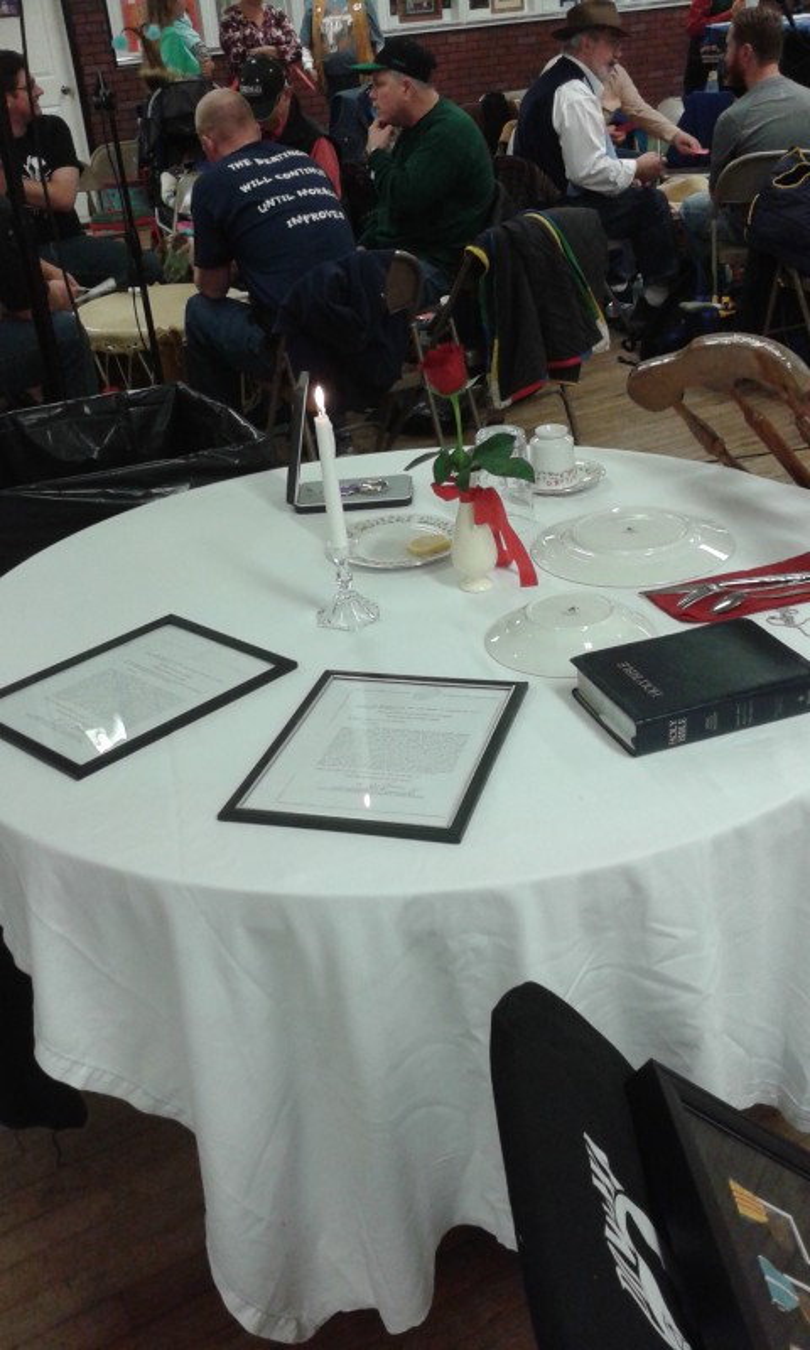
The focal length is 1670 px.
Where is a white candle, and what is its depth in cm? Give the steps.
Position in the image: (329, 475)
Opposite edges: (318, 385), (340, 547)
Size in the image = √((340 - 318)² + (547 - 385)²) = 163 px
Actual size ≈ 18.0 cm
Distance from the camera = focal length · actual size / size in the image = 1670 · 18.0 / 163 = 184.4 cm
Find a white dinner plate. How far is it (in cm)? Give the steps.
Position in the image: (633, 547)
Opposite edges: (532, 550), (733, 544)
Size in the image = √((733 - 532)² + (550 - 544)²) = 201 px
Actual size ≈ 24.0 cm
Distance from the camera = focal length · actual size / size in the image = 1670 · 24.0 / 201 = 199.4 cm
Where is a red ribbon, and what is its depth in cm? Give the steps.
Position in the image: (496, 525)
Opposite edges: (453, 483), (535, 584)
Size in the image = √((535 - 453)² + (584 - 483)²) = 130 px
Actual size ≈ 15.0 cm
Distance from the camera = focal length · actual size / size in the image = 1670 · 15.0 / 130 = 192.7 cm
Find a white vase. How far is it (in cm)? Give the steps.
Position in the image: (473, 550)
Opposite edges: (466, 502), (478, 589)
Size in the image = √((478 - 466)² + (589 - 502)²) = 88 px
Actual size ≈ 10.3 cm
Distance from the camera = focal length · actual size / size in the image = 1670 · 10.3 / 88 = 195.5 cm
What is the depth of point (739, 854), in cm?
154.7
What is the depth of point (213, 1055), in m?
1.563
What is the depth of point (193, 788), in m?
1.631
